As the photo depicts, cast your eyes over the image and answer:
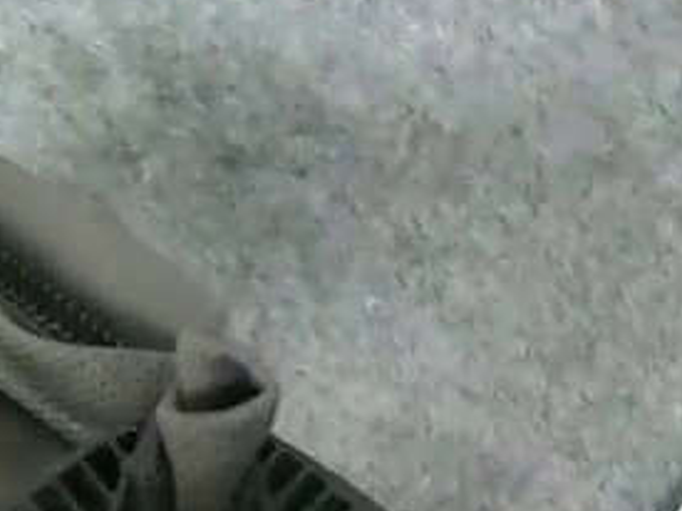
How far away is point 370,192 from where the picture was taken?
11.91 inches

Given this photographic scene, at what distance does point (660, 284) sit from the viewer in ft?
1.091

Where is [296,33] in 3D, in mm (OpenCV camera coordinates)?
(-12, -58, 293)

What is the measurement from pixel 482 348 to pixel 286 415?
5.9 centimetres

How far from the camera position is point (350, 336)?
0.995 ft

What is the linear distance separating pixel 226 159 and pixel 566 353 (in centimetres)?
11.3

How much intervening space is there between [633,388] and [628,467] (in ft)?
0.075

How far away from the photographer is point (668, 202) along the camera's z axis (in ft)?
1.086

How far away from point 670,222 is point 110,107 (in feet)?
0.536

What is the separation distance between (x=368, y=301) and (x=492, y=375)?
4.2cm

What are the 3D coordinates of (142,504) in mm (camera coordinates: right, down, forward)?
(-21, 27, 121)

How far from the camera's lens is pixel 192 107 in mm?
282

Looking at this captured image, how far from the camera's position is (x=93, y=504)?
11.7 centimetres

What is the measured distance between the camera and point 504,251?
31.6cm

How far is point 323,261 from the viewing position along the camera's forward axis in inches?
11.79

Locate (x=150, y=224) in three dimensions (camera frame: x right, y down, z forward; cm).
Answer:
(-4.8, -0.8, 27.9)

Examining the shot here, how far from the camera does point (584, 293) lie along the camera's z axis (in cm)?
32.5
